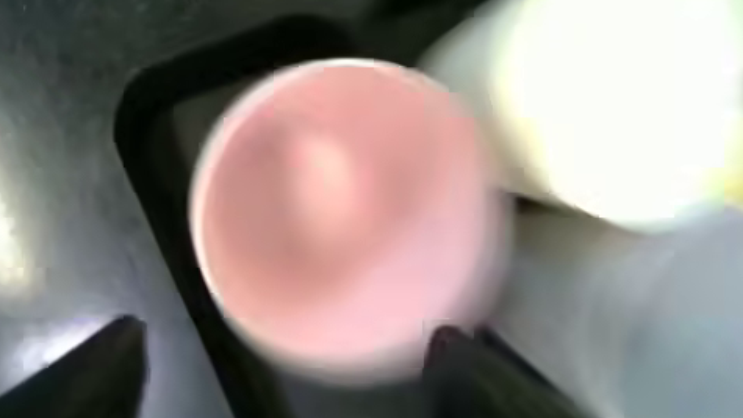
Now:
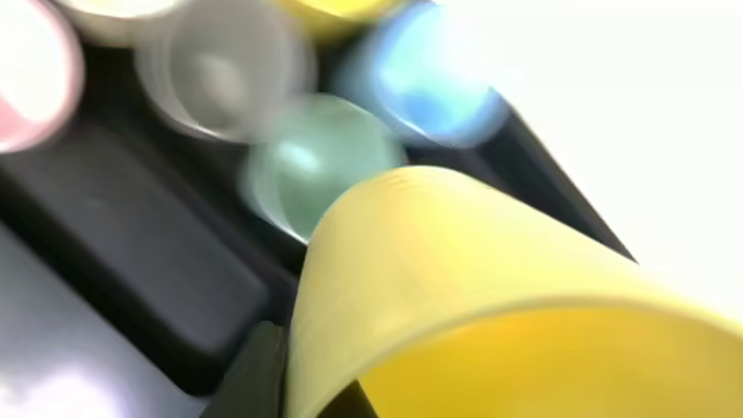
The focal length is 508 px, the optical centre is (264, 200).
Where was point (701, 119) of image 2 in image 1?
out of view
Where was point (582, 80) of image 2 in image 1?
out of view
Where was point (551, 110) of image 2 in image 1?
out of view
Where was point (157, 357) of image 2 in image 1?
out of view
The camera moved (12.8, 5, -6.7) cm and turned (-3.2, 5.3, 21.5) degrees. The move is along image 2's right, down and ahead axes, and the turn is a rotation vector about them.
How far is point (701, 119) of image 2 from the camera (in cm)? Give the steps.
In image 1: out of view, so can't triangulate
Depth ≈ 35.5 cm
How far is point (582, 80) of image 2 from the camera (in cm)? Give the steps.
In image 1: out of view, so can't triangulate
Depth ≈ 34.6 cm
